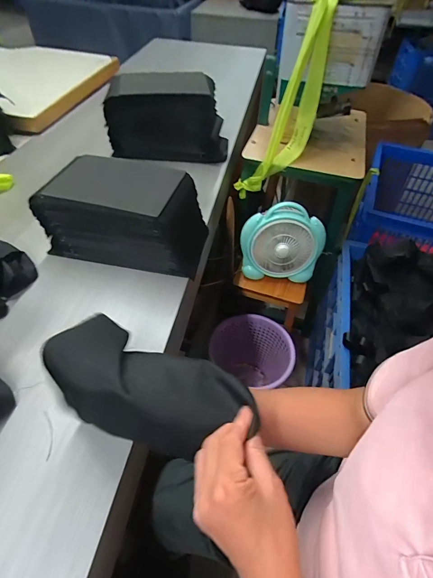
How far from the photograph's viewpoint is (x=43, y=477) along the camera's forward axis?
0.424 metres

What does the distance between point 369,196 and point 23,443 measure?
5.084 feet

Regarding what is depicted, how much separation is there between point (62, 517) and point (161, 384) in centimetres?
22.5

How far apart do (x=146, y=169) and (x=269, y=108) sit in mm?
734

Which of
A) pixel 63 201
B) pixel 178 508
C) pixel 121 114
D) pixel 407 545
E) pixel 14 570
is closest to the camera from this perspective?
pixel 407 545

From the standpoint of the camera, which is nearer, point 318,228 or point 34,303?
point 34,303

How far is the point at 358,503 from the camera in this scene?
11.22 inches

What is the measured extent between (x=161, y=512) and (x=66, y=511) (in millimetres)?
144

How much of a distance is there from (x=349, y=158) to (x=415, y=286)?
0.402m

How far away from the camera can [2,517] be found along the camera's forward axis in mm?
395

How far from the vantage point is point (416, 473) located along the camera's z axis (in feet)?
0.773

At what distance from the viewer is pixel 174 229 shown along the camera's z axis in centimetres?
58.3

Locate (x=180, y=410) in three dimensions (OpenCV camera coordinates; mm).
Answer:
(-37, 126, 346)

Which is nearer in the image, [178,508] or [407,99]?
[178,508]

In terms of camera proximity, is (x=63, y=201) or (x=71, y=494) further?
(x=63, y=201)

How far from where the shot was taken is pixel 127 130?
866 millimetres

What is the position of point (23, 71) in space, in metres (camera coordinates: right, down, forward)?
(-0.781, -0.879, 1.344)

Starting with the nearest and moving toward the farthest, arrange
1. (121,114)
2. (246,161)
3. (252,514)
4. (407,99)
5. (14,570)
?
(252,514) < (14,570) < (121,114) < (246,161) < (407,99)

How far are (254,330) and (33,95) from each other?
1.371 meters

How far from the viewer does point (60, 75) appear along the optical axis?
53.99 inches

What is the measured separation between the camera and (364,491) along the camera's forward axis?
282 millimetres

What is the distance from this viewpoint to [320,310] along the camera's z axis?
4.917ft

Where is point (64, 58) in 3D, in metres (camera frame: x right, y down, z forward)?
(-0.600, -0.910, 1.315)
